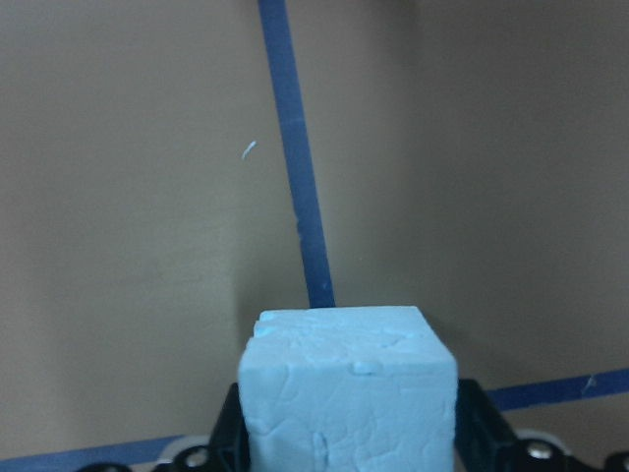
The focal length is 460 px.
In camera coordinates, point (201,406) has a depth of 18.7cm.
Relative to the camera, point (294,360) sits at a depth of 12.5cm.
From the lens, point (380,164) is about 17.5cm away.
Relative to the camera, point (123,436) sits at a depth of 18.9cm.
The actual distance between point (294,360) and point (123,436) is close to 10.9cm.
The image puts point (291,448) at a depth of 12.4cm.
